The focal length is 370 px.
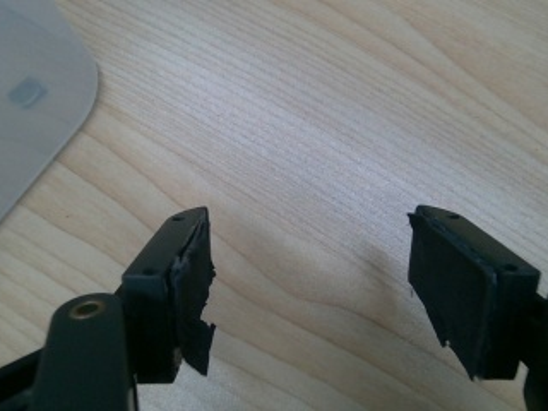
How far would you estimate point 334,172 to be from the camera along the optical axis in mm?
128

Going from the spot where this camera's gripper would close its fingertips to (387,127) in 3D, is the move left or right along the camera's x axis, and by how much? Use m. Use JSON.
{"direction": "right", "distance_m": 0.030}

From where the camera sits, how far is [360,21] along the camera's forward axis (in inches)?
5.73

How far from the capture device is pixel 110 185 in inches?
5.14

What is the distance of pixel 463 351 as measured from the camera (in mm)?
74

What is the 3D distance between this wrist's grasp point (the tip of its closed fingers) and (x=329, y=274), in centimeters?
1.8

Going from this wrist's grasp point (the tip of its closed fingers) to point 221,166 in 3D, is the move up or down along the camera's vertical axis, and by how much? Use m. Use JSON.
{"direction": "up", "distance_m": 0.020}

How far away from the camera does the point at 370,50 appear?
5.57 inches

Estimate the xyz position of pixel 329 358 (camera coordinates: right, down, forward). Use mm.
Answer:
(17, 46, 110)

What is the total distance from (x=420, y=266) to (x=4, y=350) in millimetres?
126

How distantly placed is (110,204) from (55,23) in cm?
8.5

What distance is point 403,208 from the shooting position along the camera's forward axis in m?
0.123

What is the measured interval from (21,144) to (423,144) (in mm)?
145

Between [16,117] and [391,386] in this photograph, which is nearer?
[391,386]

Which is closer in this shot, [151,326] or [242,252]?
[151,326]

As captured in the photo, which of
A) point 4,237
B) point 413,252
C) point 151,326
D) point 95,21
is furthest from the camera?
point 95,21

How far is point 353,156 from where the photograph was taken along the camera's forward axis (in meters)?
0.129

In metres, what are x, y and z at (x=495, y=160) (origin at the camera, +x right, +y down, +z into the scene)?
(0.076, -0.016, 0.126)

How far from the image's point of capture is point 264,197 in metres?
0.126

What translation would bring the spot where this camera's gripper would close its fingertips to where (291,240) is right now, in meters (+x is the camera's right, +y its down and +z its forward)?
(-0.005, 0.005, 0.009)

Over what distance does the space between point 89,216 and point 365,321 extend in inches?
3.82

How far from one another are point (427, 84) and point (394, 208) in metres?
0.050

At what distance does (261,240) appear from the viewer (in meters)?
0.122

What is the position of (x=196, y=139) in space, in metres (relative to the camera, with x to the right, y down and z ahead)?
(-0.028, -0.024, 0.134)

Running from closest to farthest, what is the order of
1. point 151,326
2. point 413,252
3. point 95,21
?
point 151,326, point 413,252, point 95,21

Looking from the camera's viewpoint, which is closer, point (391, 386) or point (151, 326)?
point (151, 326)

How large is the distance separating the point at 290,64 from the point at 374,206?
6.3cm
